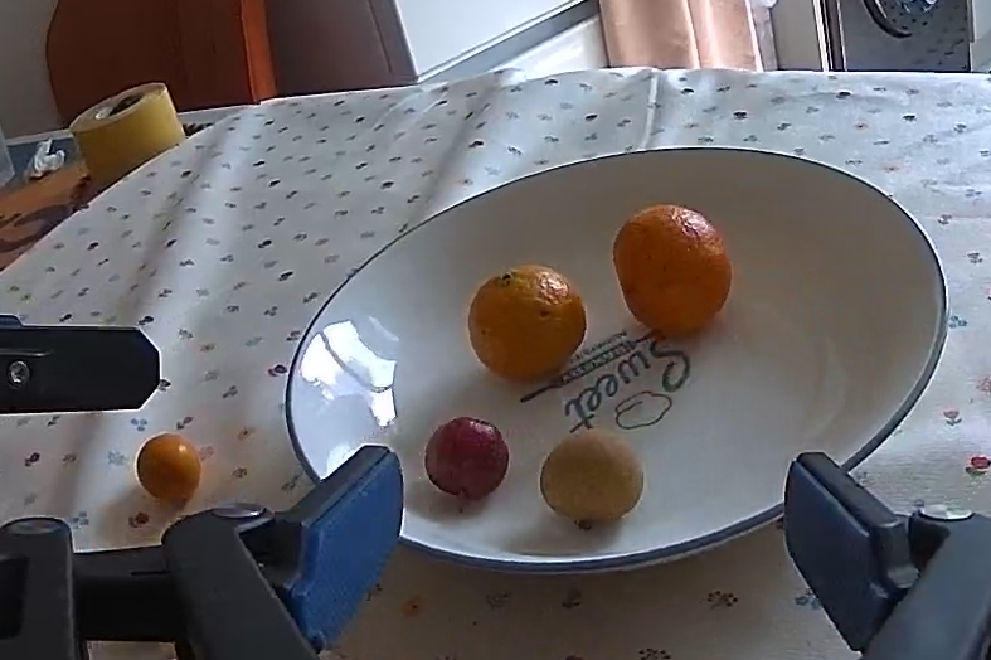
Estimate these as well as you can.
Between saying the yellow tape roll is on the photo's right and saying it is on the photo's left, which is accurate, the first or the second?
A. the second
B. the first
A. the second

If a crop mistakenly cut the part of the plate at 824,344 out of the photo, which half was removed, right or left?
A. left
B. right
B. right

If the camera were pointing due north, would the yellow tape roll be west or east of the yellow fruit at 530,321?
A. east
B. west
B. west

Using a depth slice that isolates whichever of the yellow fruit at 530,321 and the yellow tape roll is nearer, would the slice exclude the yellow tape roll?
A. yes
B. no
A. yes

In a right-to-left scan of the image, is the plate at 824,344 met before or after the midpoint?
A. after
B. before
B. before

